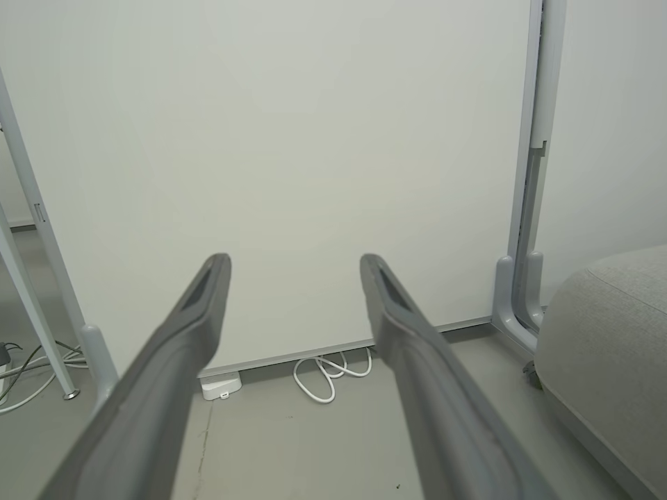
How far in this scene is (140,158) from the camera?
585mm

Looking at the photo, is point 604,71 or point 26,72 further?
point 604,71

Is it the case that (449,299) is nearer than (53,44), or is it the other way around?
(53,44)

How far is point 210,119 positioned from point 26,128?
31.7 cm

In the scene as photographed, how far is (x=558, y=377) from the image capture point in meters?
0.594

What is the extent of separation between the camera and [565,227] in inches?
33.34

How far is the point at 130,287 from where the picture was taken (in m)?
0.667

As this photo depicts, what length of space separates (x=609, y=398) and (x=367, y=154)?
21.43 inches

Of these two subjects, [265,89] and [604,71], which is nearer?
[265,89]

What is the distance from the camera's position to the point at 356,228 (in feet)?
2.392

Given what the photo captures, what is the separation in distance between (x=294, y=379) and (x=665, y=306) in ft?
2.278

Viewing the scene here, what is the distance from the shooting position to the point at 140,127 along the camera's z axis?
56.7cm

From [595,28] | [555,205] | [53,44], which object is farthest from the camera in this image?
[555,205]

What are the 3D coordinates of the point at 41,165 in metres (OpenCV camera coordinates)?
(-0.523, -0.151, 0.551)

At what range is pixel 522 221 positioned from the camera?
0.825m

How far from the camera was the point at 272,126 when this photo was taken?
617 millimetres

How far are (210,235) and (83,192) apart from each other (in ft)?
0.799

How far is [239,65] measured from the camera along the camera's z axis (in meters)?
0.569

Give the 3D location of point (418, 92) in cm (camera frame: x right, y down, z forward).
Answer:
(16.4, -30.5, 65.5)

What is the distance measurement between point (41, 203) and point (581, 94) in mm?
1102

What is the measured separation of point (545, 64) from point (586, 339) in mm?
535

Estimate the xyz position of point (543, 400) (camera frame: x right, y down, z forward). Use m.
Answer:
(0.437, 0.314, 0.737)

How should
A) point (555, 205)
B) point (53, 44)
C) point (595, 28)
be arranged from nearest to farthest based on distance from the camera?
point (53, 44) < point (595, 28) < point (555, 205)
